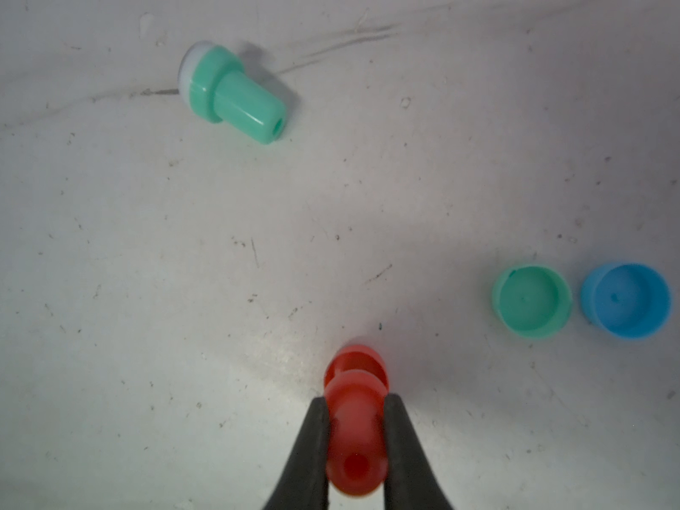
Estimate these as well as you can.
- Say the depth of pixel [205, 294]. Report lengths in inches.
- 5.3 inches or so.
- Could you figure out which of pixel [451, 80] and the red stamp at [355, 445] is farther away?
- pixel [451, 80]
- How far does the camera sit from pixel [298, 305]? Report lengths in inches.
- The camera is 5.0 inches from pixel [298, 305].
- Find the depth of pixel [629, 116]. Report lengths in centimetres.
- About 10.3 centimetres.
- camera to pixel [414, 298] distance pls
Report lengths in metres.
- 0.119 metres, roughly.
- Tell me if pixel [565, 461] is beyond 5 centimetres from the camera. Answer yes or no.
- yes
